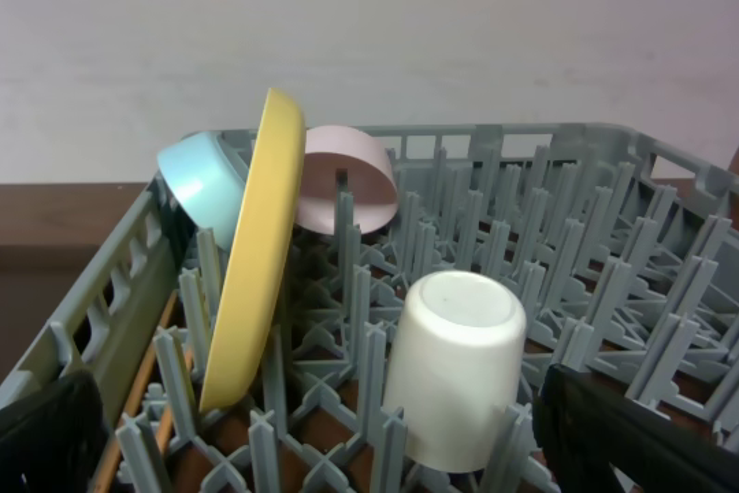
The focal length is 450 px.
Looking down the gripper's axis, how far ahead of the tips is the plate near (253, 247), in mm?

93 mm.

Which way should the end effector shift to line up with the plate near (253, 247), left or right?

Left.

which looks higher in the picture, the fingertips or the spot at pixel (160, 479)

The fingertips.

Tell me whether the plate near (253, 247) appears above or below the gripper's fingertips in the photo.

Above.

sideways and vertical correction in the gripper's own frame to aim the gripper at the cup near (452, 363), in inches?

Right 2.5 in, down 2.5 in.

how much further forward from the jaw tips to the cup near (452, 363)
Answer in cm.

9.1 cm.

